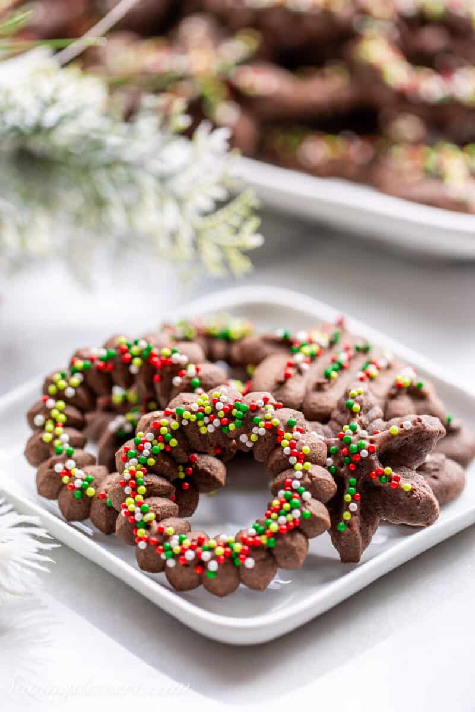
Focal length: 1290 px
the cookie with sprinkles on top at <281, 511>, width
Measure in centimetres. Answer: I'd say 5.0 centimetres.
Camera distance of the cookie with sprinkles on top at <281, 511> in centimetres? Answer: I'd estimate 30.9 centimetres.
